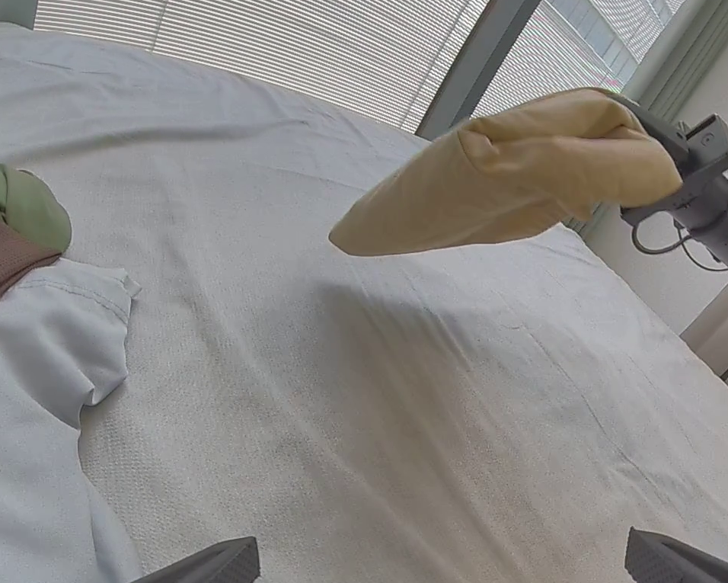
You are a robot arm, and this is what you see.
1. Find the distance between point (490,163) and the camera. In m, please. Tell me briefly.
It's 0.221 m away.
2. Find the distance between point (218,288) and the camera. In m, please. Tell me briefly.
It's 0.320 m away.
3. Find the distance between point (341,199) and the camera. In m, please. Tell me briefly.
It's 0.564 m away.
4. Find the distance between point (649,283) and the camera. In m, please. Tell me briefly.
It's 1.649 m away.
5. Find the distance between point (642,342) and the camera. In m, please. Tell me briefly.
It's 0.678 m away.
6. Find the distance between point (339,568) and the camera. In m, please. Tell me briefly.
It's 0.181 m away.
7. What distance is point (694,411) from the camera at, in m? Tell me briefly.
0.531 m or so.
